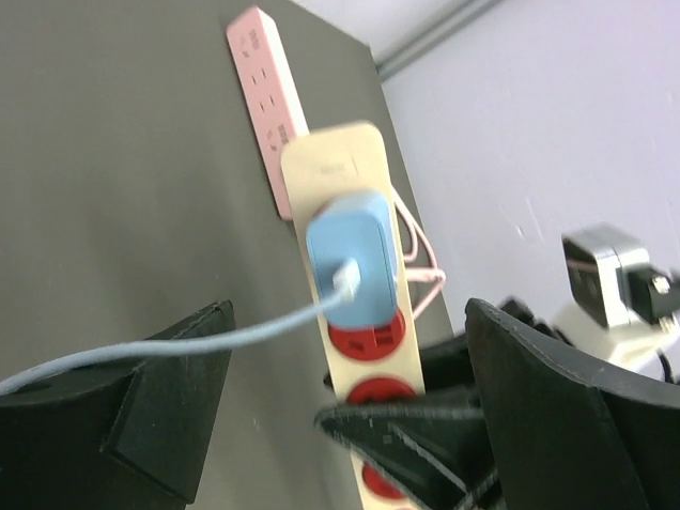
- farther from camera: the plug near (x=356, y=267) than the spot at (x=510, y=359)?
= yes
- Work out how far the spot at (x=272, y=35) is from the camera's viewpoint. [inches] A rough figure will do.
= 16
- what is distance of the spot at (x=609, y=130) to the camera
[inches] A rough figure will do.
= 20
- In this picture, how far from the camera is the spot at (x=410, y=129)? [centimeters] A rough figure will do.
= 67
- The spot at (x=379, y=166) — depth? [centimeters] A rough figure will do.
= 18
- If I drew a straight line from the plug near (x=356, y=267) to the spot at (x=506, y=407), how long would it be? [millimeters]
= 61
